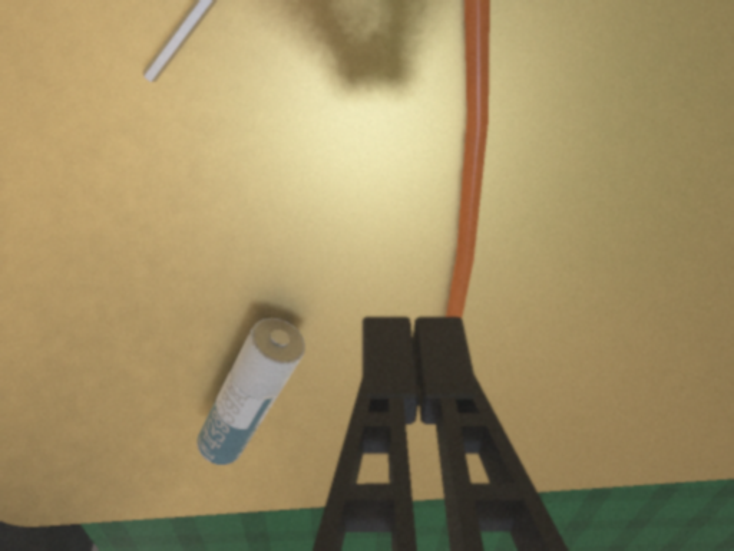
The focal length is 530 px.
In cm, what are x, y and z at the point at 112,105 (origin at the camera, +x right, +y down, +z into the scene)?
(-6.0, -4.0, 12.5)

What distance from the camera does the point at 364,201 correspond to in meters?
0.146

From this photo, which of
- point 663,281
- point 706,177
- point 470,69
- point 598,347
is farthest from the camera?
point 598,347

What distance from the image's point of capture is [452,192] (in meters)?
0.146

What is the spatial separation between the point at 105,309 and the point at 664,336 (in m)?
0.192

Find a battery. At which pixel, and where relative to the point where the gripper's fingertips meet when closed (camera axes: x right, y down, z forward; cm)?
(250,389), offset (-4.6, 2.7, 7.5)

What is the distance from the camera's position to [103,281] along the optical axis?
160mm

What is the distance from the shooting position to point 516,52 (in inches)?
4.78

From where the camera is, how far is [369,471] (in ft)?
0.799

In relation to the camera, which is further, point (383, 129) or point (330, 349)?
point (330, 349)

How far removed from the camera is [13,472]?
228 mm

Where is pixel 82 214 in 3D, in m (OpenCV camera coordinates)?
(-0.078, -0.017, 0.144)

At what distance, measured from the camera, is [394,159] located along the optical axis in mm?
138

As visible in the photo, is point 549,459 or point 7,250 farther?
point 549,459

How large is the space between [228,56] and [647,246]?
13.1 centimetres

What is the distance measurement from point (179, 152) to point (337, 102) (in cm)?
4.2

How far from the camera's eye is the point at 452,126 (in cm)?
13.3

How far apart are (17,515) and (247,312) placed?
18.4 centimetres
